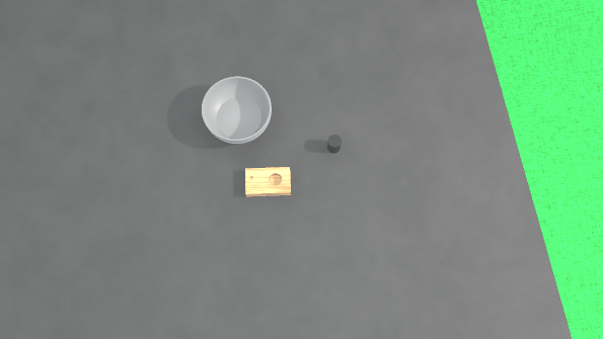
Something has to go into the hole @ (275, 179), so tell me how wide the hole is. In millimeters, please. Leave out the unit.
21
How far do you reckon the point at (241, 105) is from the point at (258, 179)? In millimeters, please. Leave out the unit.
132
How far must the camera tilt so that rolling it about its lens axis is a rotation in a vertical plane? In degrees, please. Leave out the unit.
70
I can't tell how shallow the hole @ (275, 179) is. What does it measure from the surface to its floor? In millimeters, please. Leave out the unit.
9
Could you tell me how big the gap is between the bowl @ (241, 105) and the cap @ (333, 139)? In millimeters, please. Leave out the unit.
95
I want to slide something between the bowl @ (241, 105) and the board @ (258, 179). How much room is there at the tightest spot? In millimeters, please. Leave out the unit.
39
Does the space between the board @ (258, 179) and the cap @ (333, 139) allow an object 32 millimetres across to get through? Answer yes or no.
yes
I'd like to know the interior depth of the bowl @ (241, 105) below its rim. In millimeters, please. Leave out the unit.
34
